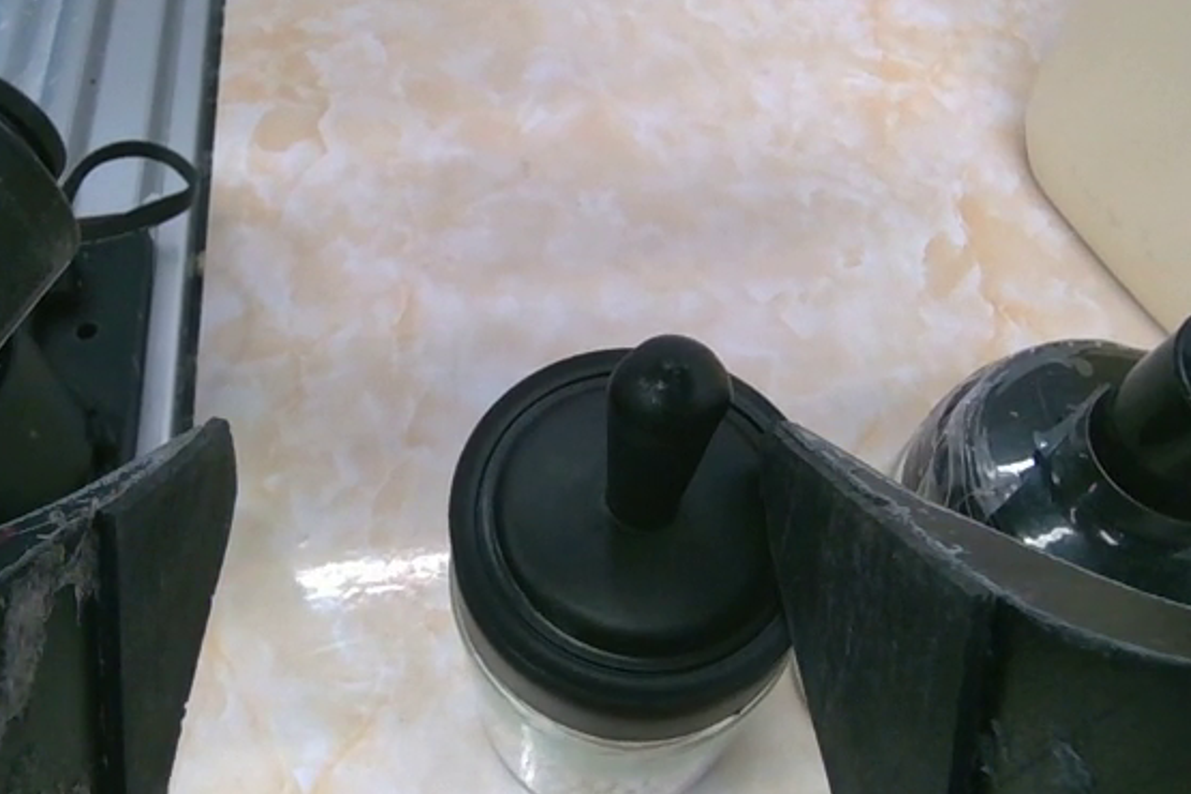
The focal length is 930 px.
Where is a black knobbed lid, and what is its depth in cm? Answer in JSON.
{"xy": [612, 571], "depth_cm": 13.9}
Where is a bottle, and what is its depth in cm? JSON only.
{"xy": [1125, 453], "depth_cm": 13.3}
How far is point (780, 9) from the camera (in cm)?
39.3
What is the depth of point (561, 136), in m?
0.352
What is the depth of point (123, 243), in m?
0.314
